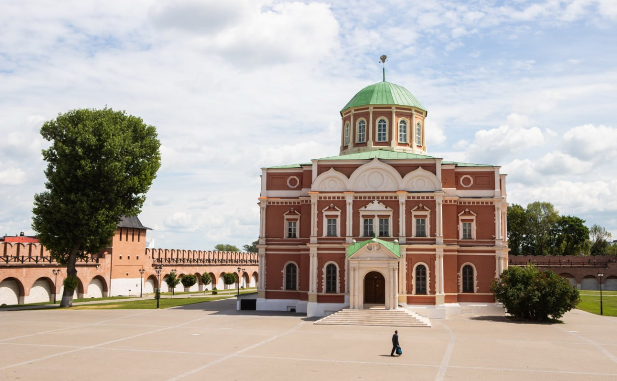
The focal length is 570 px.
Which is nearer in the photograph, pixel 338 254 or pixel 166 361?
pixel 166 361

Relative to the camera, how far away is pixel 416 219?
38.2 metres

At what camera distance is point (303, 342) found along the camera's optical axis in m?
25.6

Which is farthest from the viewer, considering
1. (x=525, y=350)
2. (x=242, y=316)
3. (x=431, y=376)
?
(x=242, y=316)

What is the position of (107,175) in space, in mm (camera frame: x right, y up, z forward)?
(-14428, 1067, 40719)

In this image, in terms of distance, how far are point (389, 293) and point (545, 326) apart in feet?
29.6

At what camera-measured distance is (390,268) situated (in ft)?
117

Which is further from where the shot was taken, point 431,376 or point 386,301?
point 386,301

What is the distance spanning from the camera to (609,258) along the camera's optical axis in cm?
7631

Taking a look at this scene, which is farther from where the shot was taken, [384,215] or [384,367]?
[384,215]

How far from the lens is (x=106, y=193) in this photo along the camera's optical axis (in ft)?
136

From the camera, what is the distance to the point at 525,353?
75.8 ft

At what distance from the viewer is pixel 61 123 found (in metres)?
41.0

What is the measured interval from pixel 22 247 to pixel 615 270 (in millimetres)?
70529

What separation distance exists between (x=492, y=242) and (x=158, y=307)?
24634 mm

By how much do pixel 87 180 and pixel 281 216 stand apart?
14.2m

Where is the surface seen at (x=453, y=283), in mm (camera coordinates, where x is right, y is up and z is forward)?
(9791, -6306, 38281)

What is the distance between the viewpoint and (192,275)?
226ft

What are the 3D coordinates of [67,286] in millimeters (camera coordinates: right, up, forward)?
(-18029, -7200, 42562)

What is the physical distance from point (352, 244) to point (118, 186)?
1754 cm

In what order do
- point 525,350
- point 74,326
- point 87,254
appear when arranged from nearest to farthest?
1. point 525,350
2. point 74,326
3. point 87,254

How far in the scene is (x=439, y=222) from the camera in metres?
37.7

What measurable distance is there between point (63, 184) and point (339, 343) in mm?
25017
